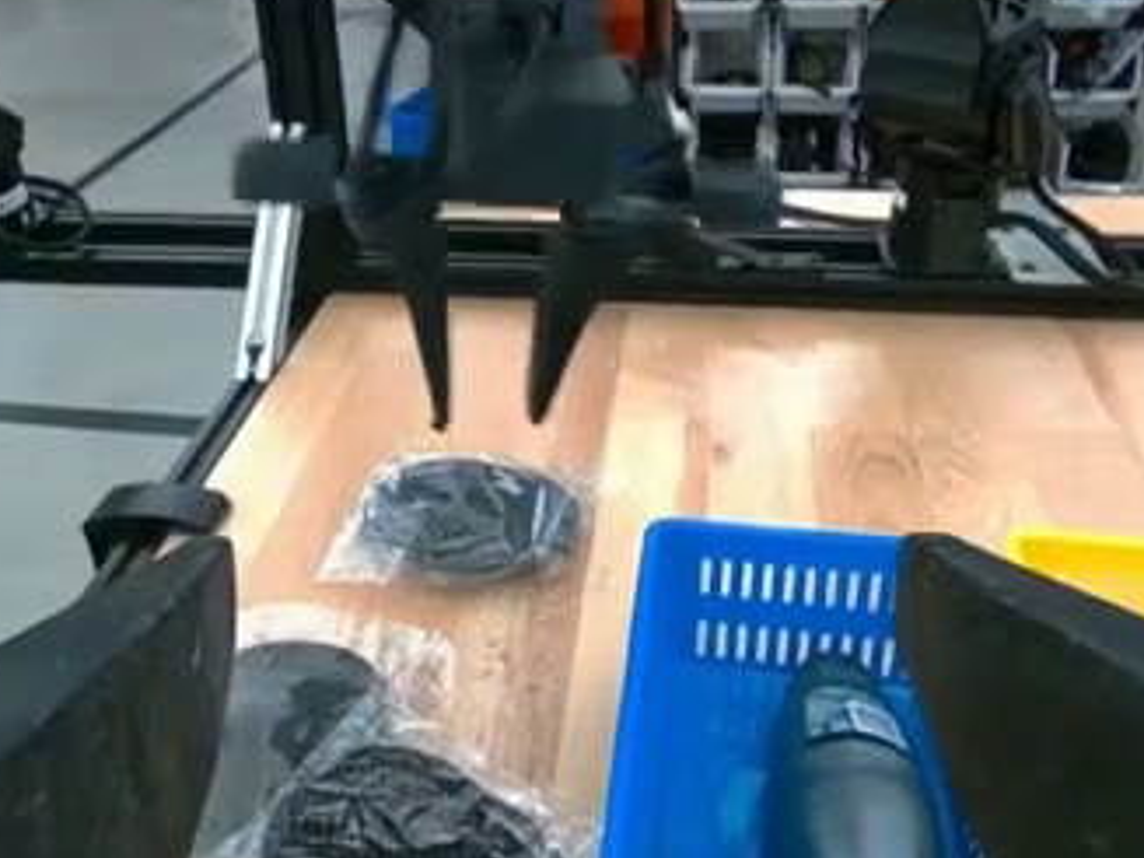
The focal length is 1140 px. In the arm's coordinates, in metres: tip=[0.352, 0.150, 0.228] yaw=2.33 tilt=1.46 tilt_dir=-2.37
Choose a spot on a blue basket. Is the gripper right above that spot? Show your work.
Blue basket: at (753, 593)
Where the gripper would land: below the picture
Offset right in the picture ≈ 0.075 m
Offset up in the picture ≈ 0.228 m
Picture right, in the arm's axes = (cos(yaw), sin(yaw)) = (cos(2.33), sin(2.33)) = (-0.688, 0.725)
Picture up, in the arm's axes = (-sin(yaw), cos(yaw)) = (-0.725, -0.688)
Move = offset right * picture right + offset up * picture up = 0.075 * (-0.688, 0.725) + 0.228 * (-0.725, -0.688) = (-0.217, -0.102) m
Goal = tip + move = (0.352, 0.150) + (-0.217, -0.102) = (0.135, 0.048) m
Distance to move = sqrt((-0.217)^2 + (-0.102)^2) = 0.240 m
Lined up (within 0.02 m)? 0.240 >= 0.02, so no
